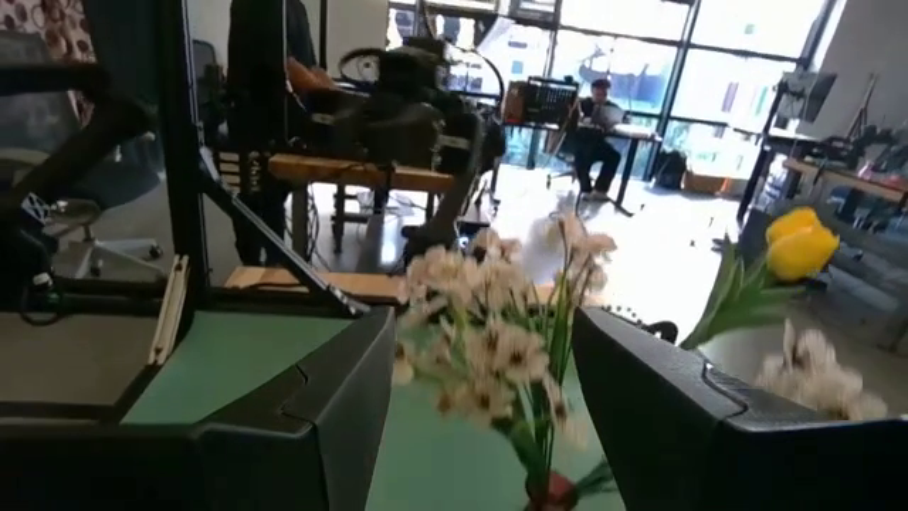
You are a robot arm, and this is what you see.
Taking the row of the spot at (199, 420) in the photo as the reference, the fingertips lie above it.
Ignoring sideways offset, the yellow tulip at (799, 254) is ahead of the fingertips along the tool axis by 26.5 cm.
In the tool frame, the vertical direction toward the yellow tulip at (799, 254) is down.
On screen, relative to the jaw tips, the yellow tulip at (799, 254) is higher.
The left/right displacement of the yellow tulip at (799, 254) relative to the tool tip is 28.3 cm to the right.
